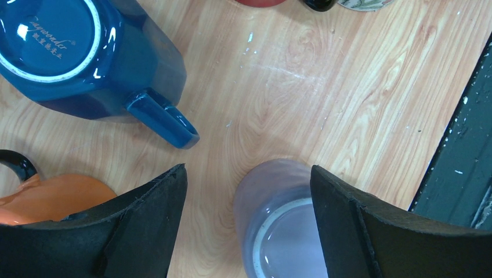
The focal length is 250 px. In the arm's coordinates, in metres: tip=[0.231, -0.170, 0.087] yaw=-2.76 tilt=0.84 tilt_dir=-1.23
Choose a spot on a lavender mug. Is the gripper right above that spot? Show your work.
Lavender mug: at (278, 226)
Going straight down, the gripper lands at: (243, 155)
Error right in the picture ≈ 0.019 m
Error up in the picture ≈ -0.033 m
Picture right, in the arm's axes = (cos(yaw), sin(yaw)) = (cos(-2.76), sin(-2.76)) = (-0.928, -0.372)
Picture up, in the arm's axes = (-sin(yaw), cos(yaw)) = (0.372, -0.928)
Move = error right × picture right + error up × picture up = 0.019 × (-0.928, -0.372) + (-0.033) × (0.372, -0.928) = (-0.030, 0.024) m
Target = tip + move = (0.231, -0.170) + (-0.030, 0.024) = (0.201, -0.146) m
Distance to move = √((-0.030)² + 0.024²) = 0.038 m
Lined up (within 0.02 m)? 0.038 ≥ 0.02, so no
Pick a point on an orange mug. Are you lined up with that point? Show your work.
Orange mug: at (52, 197)
Going straight down, the gripper lands at: (243, 155)
Error right in the picture ≈ -0.131 m
Error up in the picture ≈ -0.024 m
Picture right, in the arm's axes = (cos(yaw), sin(yaw)) = (cos(-2.76), sin(-2.76)) = (-0.928, -0.372)
Picture up, in the arm's axes = (-sin(yaw), cos(yaw)) = (0.372, -0.928)
Move = error right × picture right + error up × picture up = -0.131 × (-0.928, -0.372) + (-0.024) × (0.372, -0.928) = (0.113, 0.071) m
Target = tip + move = (0.231, -0.170) + (0.113, 0.071) = (0.344, -0.099) m
Distance to move = √(0.113² + 0.071²) = 0.133 m
Lined up (within 0.02 m)? 0.133 ≥ 0.02, so no
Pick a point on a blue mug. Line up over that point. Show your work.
Blue mug: at (69, 52)
Going straight down, the gripper lands at: (243, 155)
Error right in the picture ≈ -0.079 m
Error up in the picture ≈ 0.058 m
Picture right, in the arm's axes = (cos(yaw), sin(yaw)) = (cos(-2.76), sin(-2.76)) = (-0.928, -0.372)
Picture up, in the arm's axes = (-sin(yaw), cos(yaw)) = (0.372, -0.928)
Move = error right × picture right + error up × picture up = -0.079 × (-0.928, -0.372) + 0.058 × (0.372, -0.928) = (0.095, -0.024) m
Target = tip + move = (0.231, -0.170) + (0.095, -0.024) = (0.326, -0.194) m
Distance to move = √(0.095² + (-0.024)²) = 0.098 m
Lined up already (within 0.02 m)? 0.098 ≥ 0.02, so no
